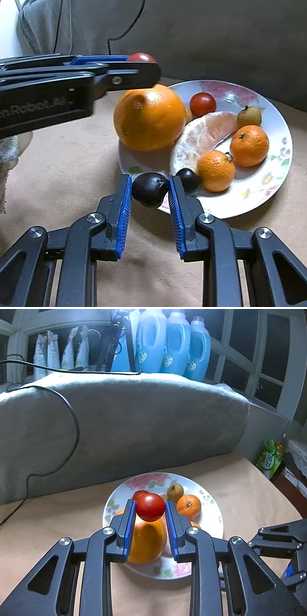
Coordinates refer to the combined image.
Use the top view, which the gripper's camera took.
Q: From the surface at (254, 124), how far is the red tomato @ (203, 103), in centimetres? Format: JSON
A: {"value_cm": 6.2}
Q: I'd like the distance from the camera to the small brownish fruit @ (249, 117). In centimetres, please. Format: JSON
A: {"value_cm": 18.5}
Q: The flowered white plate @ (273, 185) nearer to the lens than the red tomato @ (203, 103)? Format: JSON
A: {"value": true}
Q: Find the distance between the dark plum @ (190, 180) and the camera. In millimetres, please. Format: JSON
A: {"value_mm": 157}
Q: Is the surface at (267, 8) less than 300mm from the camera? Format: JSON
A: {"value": true}
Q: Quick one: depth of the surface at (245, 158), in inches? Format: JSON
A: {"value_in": 6.6}
